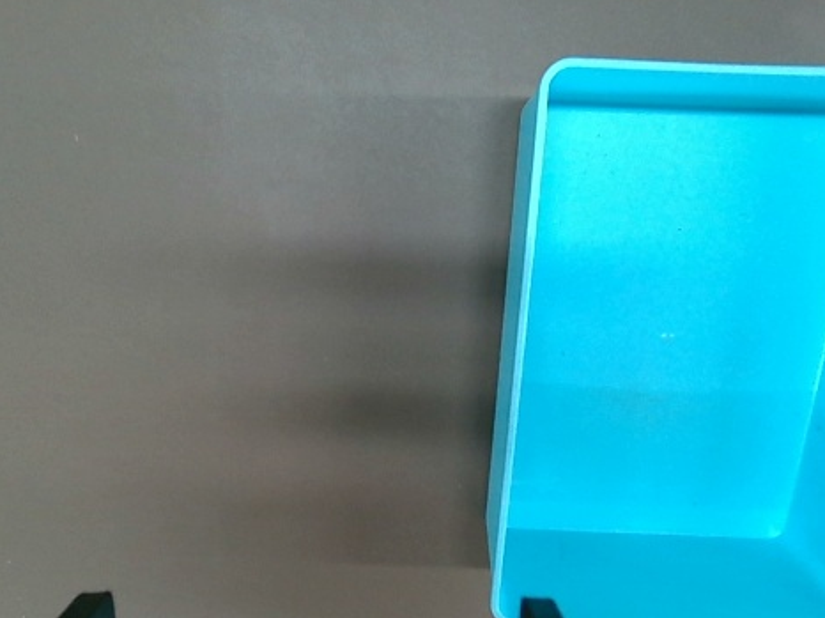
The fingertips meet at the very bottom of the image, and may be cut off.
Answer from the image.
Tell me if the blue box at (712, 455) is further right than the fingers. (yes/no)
Yes.

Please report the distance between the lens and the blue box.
492 mm.

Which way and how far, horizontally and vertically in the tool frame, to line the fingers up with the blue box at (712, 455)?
Right 262 mm; down 43 mm.

